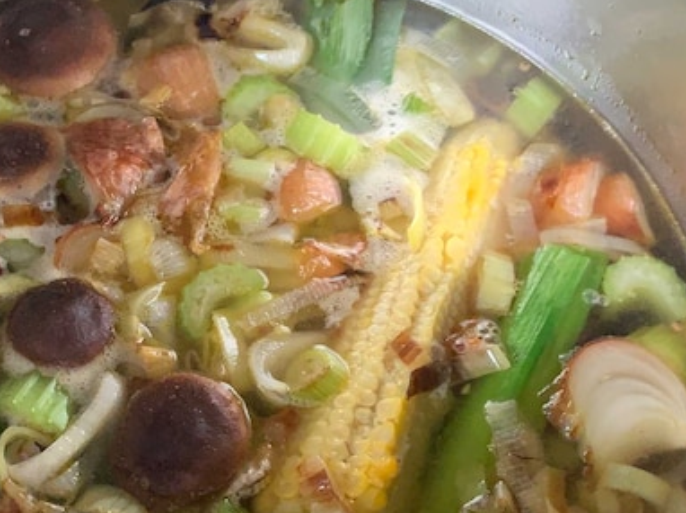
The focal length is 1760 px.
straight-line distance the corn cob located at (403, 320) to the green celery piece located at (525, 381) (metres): 0.03
